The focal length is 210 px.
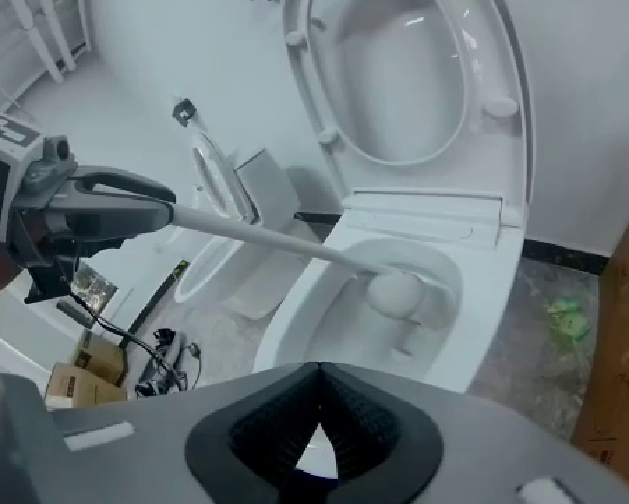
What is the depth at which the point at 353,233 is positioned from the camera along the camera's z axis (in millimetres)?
459

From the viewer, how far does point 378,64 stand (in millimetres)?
288

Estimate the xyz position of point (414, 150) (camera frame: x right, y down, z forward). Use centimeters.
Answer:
(18.9, -19.4, 35.4)

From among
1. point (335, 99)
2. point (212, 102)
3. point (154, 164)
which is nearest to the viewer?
point (335, 99)

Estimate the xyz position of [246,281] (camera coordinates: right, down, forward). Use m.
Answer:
(-0.320, 0.136, 0.956)

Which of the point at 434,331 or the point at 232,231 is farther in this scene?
the point at 434,331

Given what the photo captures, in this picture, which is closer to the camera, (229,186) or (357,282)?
(357,282)

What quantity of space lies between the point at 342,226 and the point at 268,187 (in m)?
0.494

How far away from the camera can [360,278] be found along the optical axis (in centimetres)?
49.7

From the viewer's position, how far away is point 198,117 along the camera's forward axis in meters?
1.216

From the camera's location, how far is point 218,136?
126.4 cm

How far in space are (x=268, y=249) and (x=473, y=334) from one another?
2.866ft

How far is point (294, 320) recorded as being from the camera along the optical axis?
390mm

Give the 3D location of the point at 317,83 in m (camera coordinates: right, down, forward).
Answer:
(0.004, -0.309, 0.327)

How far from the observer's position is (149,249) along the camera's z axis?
2055mm

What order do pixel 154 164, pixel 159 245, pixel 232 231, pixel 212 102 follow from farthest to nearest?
pixel 159 245 > pixel 154 164 > pixel 212 102 > pixel 232 231

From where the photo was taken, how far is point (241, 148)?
0.821m

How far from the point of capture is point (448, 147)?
9.95 inches

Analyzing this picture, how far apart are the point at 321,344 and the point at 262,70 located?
3.163ft

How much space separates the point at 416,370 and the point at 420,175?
0.428 meters

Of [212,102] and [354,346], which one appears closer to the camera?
[354,346]

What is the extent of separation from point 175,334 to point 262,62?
5.478 ft

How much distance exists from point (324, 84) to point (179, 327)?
6.113 feet
